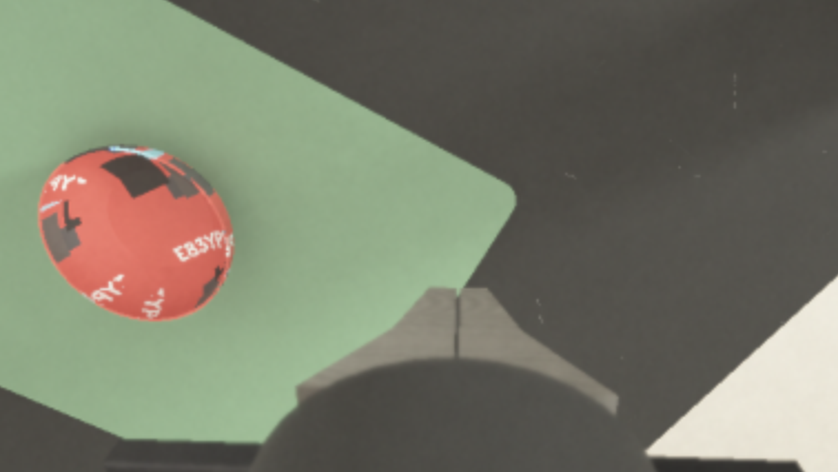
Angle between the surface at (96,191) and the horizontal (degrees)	35°
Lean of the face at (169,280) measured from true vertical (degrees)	53°
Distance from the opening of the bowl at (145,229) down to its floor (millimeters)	28 mm
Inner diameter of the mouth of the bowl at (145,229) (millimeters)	102 mm
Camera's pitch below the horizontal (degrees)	64°
